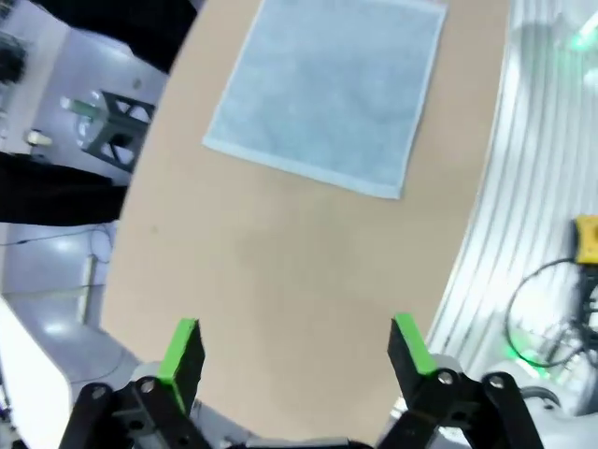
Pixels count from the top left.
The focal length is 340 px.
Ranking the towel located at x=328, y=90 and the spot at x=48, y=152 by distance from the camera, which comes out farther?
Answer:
the spot at x=48, y=152
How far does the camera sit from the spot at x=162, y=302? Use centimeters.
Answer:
57.4 cm
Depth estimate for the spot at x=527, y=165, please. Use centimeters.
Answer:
50.5 cm
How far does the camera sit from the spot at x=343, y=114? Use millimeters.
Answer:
485 mm
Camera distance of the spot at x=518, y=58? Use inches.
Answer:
20.1 in
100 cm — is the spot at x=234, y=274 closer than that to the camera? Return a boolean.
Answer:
true
